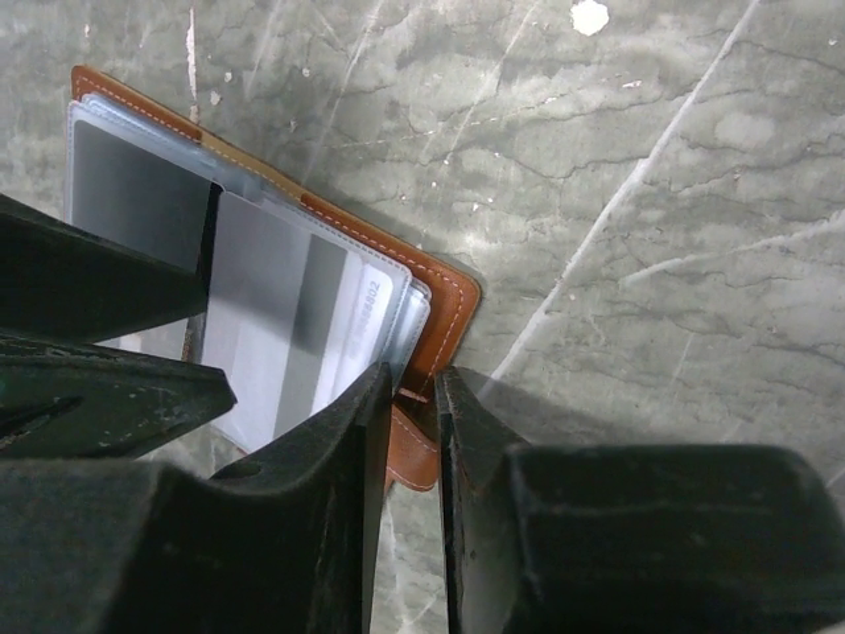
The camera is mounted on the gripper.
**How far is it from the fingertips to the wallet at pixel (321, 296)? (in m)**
0.036 m

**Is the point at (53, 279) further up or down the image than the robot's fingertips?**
up

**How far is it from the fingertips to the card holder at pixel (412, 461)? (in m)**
0.034 m

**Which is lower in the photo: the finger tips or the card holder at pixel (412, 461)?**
the card holder at pixel (412, 461)

